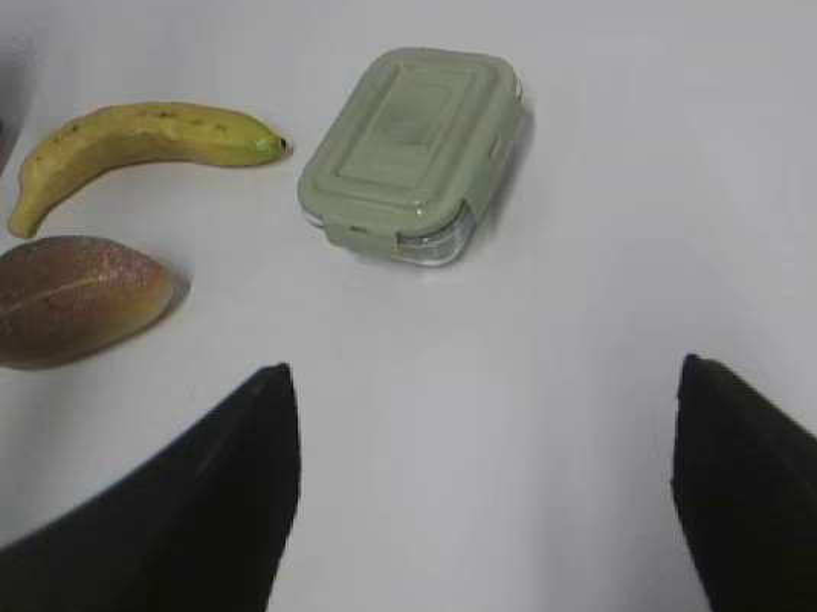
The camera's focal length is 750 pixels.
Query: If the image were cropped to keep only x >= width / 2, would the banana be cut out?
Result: Yes
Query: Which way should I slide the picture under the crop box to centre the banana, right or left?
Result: Right
